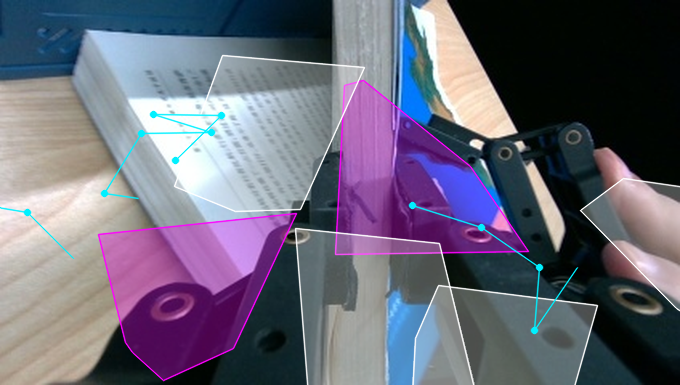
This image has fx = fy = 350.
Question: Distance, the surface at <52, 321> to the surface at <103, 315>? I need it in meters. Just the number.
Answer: 0.014

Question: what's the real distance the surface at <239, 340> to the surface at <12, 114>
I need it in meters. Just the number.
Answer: 0.137

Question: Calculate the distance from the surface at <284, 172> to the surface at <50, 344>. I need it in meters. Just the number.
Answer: 0.104

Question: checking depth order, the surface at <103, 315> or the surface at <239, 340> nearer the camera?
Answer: surface at <239, 340>

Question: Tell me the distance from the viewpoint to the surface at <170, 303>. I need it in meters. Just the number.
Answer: 0.061

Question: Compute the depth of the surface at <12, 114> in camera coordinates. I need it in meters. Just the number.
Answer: 0.125

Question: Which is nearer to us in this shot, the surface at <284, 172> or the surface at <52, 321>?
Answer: surface at <52, 321>

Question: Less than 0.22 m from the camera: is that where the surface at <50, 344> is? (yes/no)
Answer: Yes.

